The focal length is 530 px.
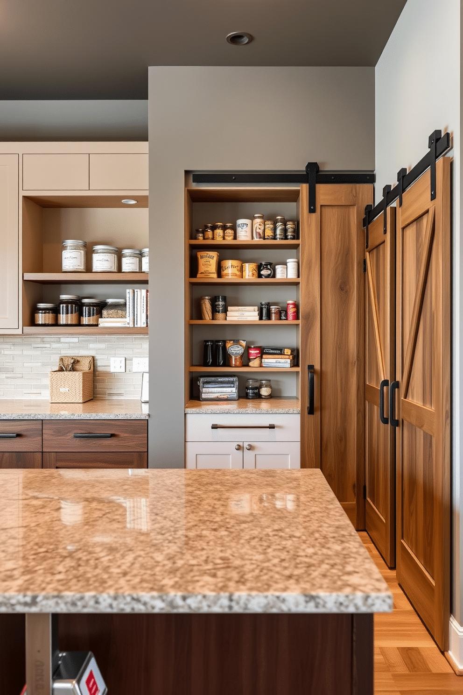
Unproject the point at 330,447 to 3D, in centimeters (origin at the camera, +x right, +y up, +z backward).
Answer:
(61, -62, -328)

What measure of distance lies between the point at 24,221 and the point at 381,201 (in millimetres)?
2194

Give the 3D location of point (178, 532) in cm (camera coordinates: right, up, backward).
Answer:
(-11, -38, -111)

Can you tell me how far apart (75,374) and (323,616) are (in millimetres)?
2667

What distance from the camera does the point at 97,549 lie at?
101 centimetres

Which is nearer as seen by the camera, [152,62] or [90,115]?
[152,62]

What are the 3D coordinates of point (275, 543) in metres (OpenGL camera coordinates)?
(0.09, -0.38, -1.04)

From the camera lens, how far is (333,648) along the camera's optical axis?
3.43 feet

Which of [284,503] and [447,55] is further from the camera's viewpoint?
[447,55]

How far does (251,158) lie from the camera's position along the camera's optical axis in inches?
127

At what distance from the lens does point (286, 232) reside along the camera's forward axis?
342cm

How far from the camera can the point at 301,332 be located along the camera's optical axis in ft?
10.8

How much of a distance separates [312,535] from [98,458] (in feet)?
7.23

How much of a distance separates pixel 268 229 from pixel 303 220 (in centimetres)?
25

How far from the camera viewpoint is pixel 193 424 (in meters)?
3.18

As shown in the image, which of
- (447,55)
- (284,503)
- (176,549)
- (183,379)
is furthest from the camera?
(183,379)

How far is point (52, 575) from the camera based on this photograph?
2.95 feet

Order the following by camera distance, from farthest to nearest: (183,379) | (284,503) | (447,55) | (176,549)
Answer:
(183,379) → (447,55) → (284,503) → (176,549)

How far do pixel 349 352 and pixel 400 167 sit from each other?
1122mm

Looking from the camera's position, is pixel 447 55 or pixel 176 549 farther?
pixel 447 55

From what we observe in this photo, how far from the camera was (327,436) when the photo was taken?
3279mm

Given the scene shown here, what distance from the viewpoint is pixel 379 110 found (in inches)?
124

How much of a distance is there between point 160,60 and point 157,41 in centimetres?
22
